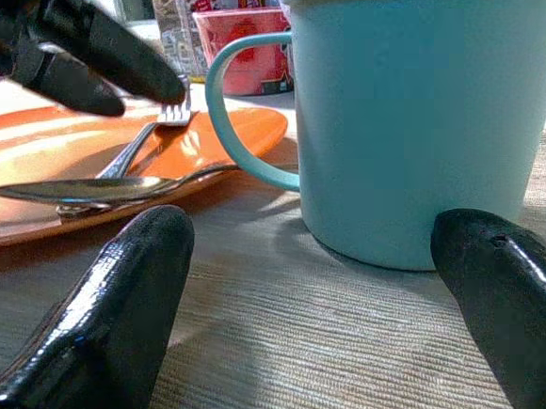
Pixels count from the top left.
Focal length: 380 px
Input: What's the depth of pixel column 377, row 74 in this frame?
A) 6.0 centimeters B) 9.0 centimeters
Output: B
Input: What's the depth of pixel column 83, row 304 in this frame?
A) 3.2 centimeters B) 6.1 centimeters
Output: B
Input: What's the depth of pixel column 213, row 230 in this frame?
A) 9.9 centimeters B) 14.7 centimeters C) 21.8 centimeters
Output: B
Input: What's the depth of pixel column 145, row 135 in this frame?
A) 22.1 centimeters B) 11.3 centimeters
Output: A
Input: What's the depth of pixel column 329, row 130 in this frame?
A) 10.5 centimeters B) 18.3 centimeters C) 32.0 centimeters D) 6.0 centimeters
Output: A
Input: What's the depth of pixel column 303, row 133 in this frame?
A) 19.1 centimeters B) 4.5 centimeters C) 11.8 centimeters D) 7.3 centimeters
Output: C
